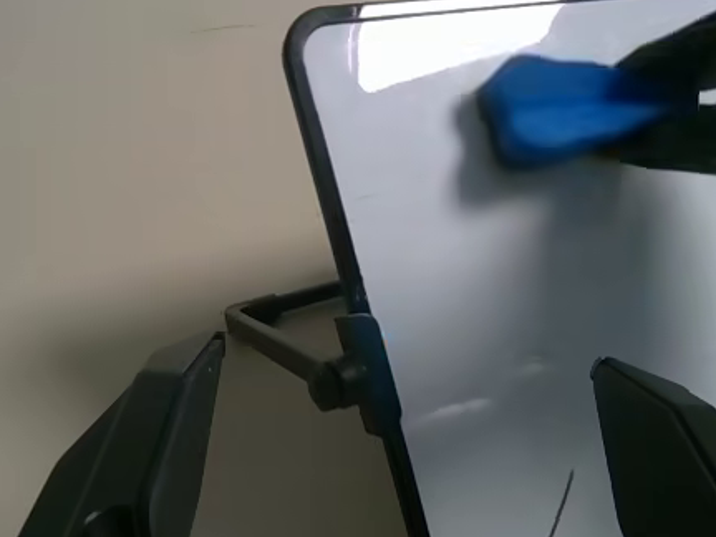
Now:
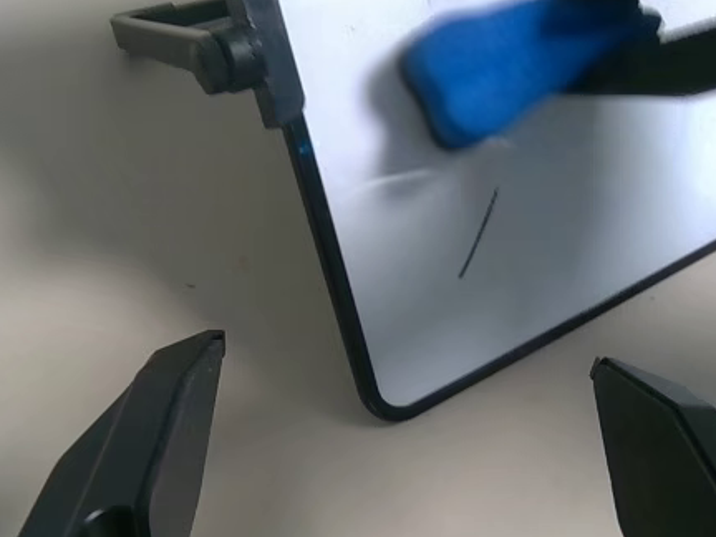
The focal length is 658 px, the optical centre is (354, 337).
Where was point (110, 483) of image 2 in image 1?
on the gripper
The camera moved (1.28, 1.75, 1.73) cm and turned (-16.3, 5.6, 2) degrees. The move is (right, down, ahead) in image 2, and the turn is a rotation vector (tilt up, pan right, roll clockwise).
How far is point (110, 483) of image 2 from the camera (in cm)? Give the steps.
Match in image 1: it moves with the camera, so can't triangulate
Depth: about 8.0 cm
